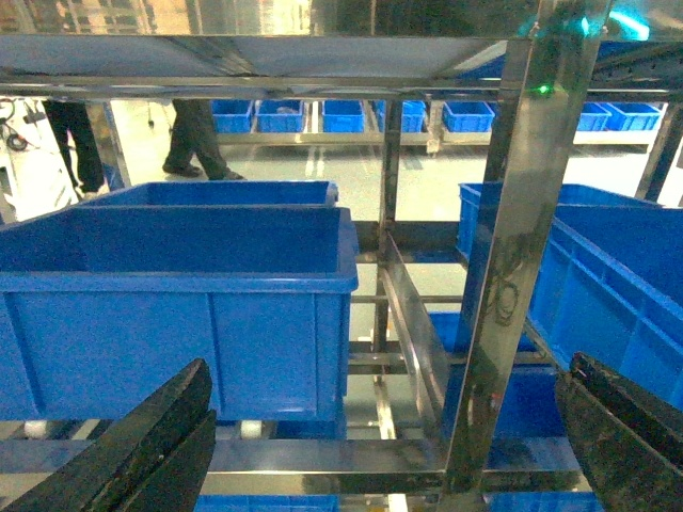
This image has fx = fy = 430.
The blue box at (271, 315) — how far ahead of the fingertips along the approach axis? Measure in meters. Answer in a sentence.
=> Looking down the gripper's axis, the fingertips are behind the blue box at (271, 315) by 0.257 m.
If you want to line up with the blue box at (271, 315), is it a left or a right move? Answer in a sentence.
=> Relative to my fingers, the blue box at (271, 315) is on my left.
